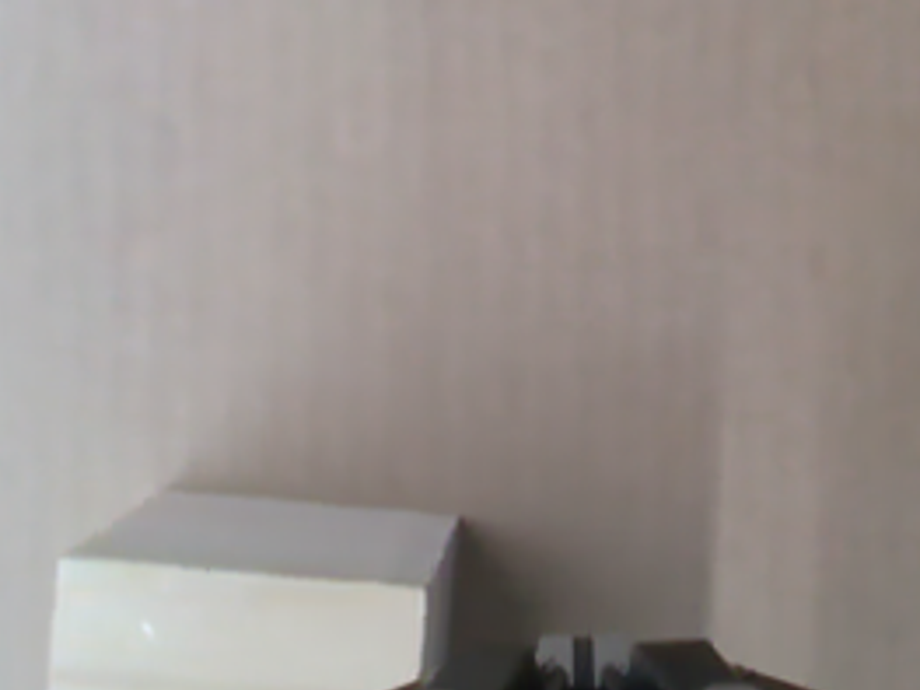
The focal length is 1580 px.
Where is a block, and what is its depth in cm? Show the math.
Pixel: (253, 628)
Opposite edges: (54, 623), (424, 647)
Apparent size = sqrt((424 - 54)^2 + (647 - 623)^2) = 371 px
Physical size: about 6.0 cm
Depth = focal length * physical size / apparent size = 1580 * 6.0 / 371 = 25.6 cm
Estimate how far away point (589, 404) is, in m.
0.319
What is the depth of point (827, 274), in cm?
31.9
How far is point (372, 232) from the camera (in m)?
0.318
